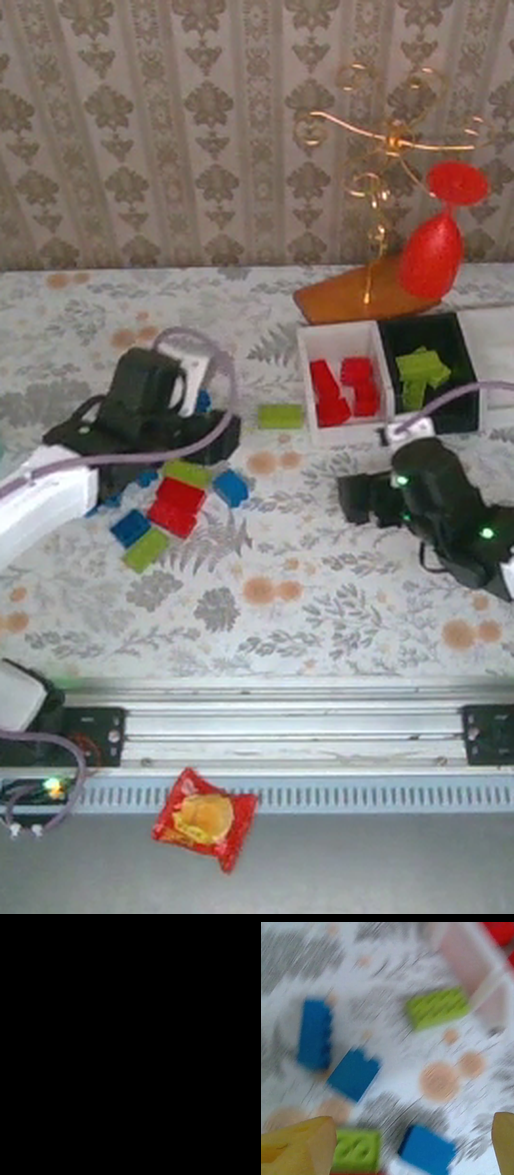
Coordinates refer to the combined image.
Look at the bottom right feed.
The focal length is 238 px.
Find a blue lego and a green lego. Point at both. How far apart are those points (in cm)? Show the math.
Blue lego: pixel (427, 1150), depth ≈ 19.1 cm
Green lego: pixel (355, 1150), depth ≈ 20.2 cm
Difference in the image plane ≈ 6.0 cm
Depth difference = 20.2 - 19.1 = 1.1 cm
Distance = sqrt(difference in the image plane^2 + depth difference^2) = sqrt(6.0^2 + 1.1^2) = 6.1 cm
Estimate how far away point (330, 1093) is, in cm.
22.4
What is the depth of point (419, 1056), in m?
0.250
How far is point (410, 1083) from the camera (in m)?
0.239
